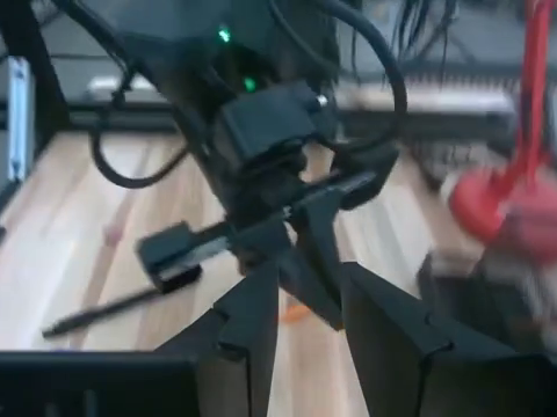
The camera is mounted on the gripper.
What is the depth value of point x=457, y=172 (cm)?
Answer: 53.0
What is the depth value of point x=228, y=337 (cm)?
Answer: 6.3
What is the depth value of point x=189, y=158 (cm)?
Answer: 52.1
What is the depth value of point x=296, y=330 (cm)?
Answer: 34.2
What is the depth value of point x=468, y=187 (cm)?
Answer: 46.5
